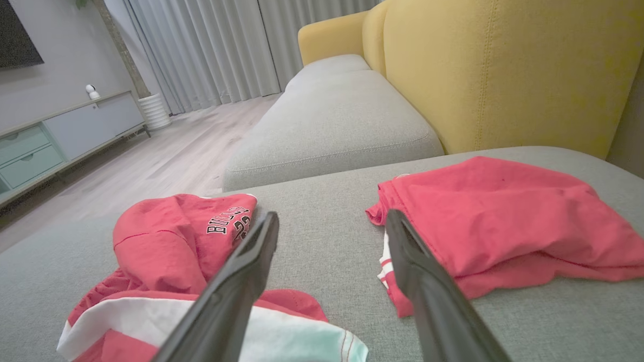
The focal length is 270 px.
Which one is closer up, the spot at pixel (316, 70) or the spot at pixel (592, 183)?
The spot at pixel (592, 183).
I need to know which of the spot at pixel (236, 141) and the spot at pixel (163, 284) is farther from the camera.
The spot at pixel (236, 141).
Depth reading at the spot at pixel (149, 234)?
Approx. 0.244 m.
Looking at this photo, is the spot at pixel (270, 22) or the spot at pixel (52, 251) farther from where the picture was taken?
The spot at pixel (270, 22).
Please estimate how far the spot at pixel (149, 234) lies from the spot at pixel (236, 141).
Approx. 1.953 m.
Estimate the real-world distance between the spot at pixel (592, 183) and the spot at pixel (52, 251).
Approx. 0.775 m.
